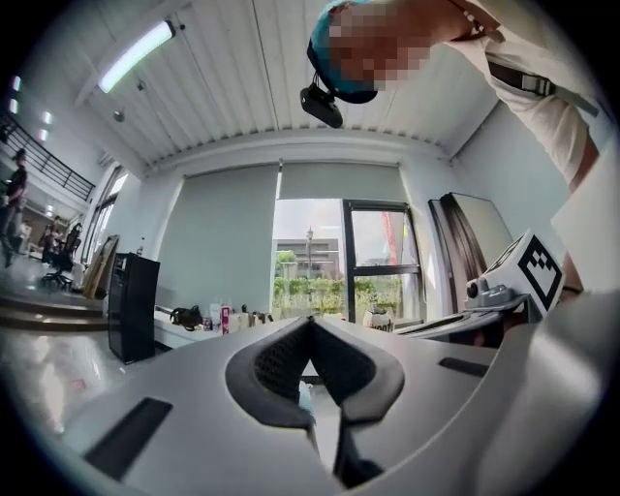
From the viewpoint of this photo, the spot at (391, 320) is 120 cm away.
From where the picture was taken, the spot at (418, 172) is about 158 cm away.
By my estimate, the spot at (376, 236) is 172 cm from the camera.
